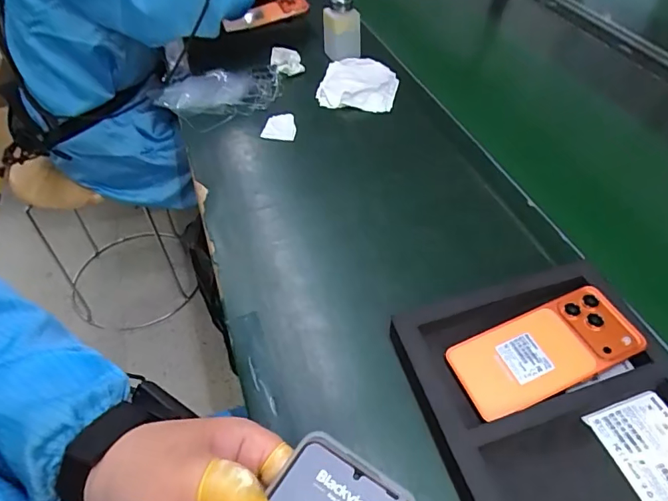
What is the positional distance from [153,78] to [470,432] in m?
0.900

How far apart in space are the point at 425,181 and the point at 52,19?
67.3cm

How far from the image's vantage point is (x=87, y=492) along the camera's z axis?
0.919ft

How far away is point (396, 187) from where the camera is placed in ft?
2.012

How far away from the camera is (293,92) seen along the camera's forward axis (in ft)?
2.514

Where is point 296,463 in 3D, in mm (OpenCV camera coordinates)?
(-22, 128, 285)

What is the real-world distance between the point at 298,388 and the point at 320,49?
64.7 cm

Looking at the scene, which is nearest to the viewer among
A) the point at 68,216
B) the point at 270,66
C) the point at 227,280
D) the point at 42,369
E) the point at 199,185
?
the point at 42,369

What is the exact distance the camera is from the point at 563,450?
376 mm

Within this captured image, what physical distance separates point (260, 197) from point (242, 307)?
0.181 m

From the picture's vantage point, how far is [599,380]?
0.393 meters

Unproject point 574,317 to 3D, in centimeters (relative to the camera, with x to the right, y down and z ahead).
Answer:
(22.4, 6.3, 42.9)

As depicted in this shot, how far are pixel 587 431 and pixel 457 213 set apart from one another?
28.0 cm

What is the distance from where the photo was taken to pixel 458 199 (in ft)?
1.926

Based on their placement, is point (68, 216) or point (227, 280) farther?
point (68, 216)

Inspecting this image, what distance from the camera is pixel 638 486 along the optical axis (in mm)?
353

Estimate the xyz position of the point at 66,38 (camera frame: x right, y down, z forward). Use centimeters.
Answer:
(-44.9, -35.7, 82.1)

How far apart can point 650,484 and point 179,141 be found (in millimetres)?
935

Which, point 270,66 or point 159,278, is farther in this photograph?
point 159,278

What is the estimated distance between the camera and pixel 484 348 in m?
0.422

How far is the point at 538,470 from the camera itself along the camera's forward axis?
36.2cm

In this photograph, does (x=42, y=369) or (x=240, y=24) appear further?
(x=240, y=24)

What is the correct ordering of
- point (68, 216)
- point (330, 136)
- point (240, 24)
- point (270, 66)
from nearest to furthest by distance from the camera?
point (330, 136), point (270, 66), point (240, 24), point (68, 216)
